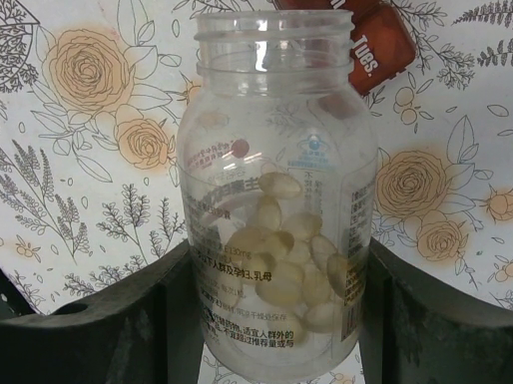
Input: I'd like the distance from the camera to the bottle at (277,138). In centimetres, please.
Output: 8.1 centimeters
Input: Tell me the width of the bottle at (277,138) in the real world. In centimetres, please.
Output: 4.7 centimeters
